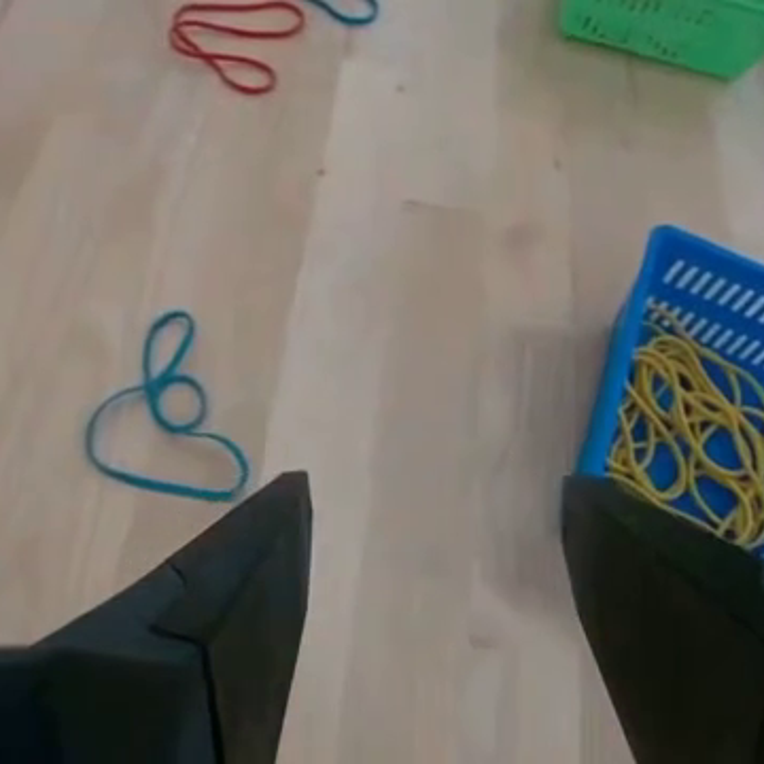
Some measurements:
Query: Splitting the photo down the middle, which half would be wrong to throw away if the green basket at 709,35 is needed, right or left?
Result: Right
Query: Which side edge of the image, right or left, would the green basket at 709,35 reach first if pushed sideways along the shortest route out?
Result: Right
